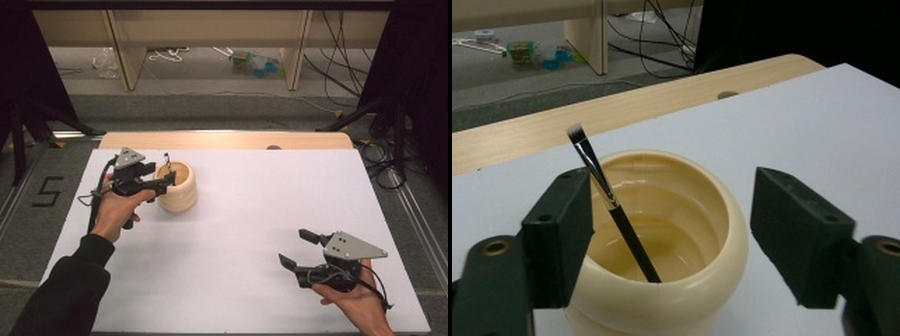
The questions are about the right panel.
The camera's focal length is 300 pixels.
Q: what's the real distance the spot at pixel (659, 321) to the spot at pixel (640, 23)
Answer in mm. Digits only.
A: 2599
Q: Is the spot at pixel (640, 23) less than 1000 mm out from the lens?
A: No.
Q: Which one is closer to the lens, the spot at pixel (659, 321) or the spot at pixel (616, 175), in this image?
A: spot at pixel (659, 321)
Q: From this vantage point, how far off is the brush at pixel (613, 206)? Answer in mm. Digits only.
A: 163
Q: please estimate depth for the spot at pixel (896, 130)
Answer in mm. Digits only.
A: 428
Q: Depth reading at the spot at pixel (671, 65)? Answer in mm. Digits only.
A: 1952
Q: How far apart, point to point, are the brush at pixel (613, 206) and the spot at pixel (896, 130)? Answer in mm. Digits only.
A: 425
Q: Let me know the depth of the spot at pixel (477, 232). Answer in mm. Digits only.
A: 230
